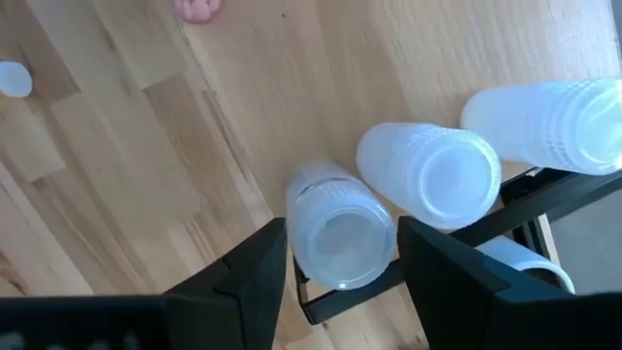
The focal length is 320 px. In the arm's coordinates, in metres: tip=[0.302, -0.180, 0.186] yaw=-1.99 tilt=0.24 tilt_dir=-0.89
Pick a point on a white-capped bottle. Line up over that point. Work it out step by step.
White-capped bottle: pixel (339, 236)
Going straight down, the gripper lands at: (347, 228)
Offset right in the image ≈ -0.004 m
Offset up in the image ≈ 0.000 m
Image right, in the arm's axes = (cos(yaw), sin(yaw)) = (cos(-1.99), sin(-1.99)) = (-0.407, -0.913)
Image up, in the arm's axes = (-sin(yaw), cos(yaw)) = (0.913, -0.407)
Move = offset right · image right + offset up · image up = -0.004 · (-0.407, -0.913) + 0.000 · (0.913, -0.407) = (0.002, 0.004) m
Goal = tip + move = (0.302, -0.180) + (0.002, 0.004) = (0.304, -0.176) m
Distance to move = √(0.002² + 0.004²) = 0.004 m
Lined up before moving (within 0.02 m)? 0.004 < 0.02, so yes
